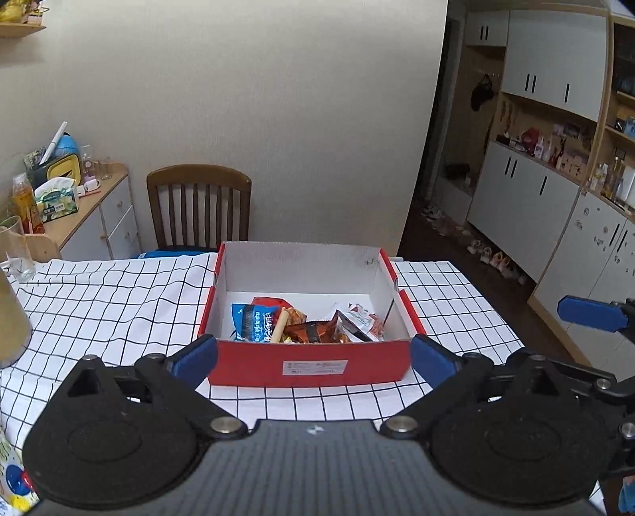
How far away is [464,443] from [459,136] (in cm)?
330.0

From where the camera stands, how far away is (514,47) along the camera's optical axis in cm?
156.5

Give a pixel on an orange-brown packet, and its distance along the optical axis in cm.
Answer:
(314,333), 38.8 cm

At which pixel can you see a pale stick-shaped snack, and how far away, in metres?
(280,325), 0.403 metres

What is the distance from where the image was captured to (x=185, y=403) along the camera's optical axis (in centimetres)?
6.4

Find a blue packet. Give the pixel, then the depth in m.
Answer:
[252,323], 0.397 m

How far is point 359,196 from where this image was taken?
1.334m

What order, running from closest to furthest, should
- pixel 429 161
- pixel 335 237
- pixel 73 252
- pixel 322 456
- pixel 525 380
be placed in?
pixel 322 456, pixel 525 380, pixel 73 252, pixel 335 237, pixel 429 161

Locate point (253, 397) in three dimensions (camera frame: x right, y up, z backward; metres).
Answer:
(-0.086, -0.187, -0.364)

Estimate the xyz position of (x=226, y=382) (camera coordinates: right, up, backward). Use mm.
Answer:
(-123, -168, -365)

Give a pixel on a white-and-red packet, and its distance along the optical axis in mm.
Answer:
(362, 319), 425 mm

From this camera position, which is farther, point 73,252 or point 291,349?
point 73,252

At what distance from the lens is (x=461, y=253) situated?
2376 millimetres

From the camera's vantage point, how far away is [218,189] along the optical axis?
3.666ft

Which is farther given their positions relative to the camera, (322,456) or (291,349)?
(291,349)

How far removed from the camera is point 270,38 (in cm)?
87.4

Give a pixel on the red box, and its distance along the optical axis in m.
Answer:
(310, 368), 0.357 m

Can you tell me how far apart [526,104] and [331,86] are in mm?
1979

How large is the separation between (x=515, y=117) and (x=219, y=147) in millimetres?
2501

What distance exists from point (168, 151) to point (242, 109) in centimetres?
33.7

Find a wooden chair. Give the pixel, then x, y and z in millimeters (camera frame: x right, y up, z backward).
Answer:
[200,207], at (-486, 213, -1168)

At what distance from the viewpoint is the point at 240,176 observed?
40.96 inches

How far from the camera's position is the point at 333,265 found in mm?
531
